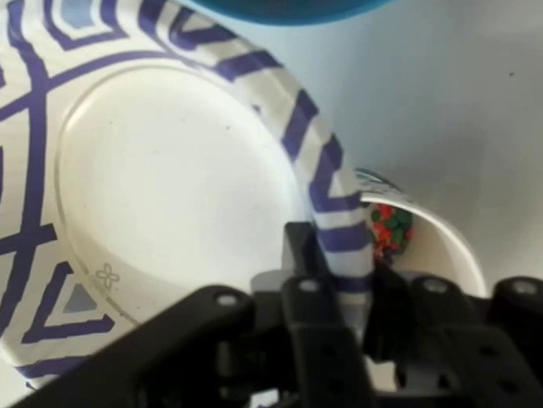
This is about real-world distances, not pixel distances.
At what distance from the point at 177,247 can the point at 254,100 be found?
0.292 feet

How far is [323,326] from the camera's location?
0.107 metres

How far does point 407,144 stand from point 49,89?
0.195 m

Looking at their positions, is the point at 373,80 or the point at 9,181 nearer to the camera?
the point at 9,181

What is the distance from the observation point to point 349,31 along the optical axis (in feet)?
0.986

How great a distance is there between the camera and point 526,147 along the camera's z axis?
0.309 meters

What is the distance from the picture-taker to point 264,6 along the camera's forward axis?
0.250m

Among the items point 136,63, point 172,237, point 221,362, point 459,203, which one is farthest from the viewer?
point 459,203

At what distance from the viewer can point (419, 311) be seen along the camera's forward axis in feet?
0.392

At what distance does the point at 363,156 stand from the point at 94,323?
0.564 feet

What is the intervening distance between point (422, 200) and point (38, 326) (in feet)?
0.687

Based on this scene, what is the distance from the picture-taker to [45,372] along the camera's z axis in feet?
0.641

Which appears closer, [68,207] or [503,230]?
[68,207]

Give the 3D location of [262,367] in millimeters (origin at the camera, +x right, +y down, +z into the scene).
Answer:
(-2, 35, 125)

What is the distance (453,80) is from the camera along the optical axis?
0.303 meters

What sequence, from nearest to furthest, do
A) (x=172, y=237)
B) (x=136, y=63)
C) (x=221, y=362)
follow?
(x=221, y=362) < (x=136, y=63) < (x=172, y=237)

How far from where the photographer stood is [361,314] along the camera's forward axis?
12.7 centimetres

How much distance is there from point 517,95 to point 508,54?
0.067 ft

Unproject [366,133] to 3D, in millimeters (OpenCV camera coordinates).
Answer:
(50, -37, 314)

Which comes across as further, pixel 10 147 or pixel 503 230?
pixel 503 230

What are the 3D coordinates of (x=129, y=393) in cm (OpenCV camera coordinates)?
(-2.3, 3.0, 9.1)

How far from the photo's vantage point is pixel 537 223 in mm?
320

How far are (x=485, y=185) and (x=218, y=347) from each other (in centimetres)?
24.2
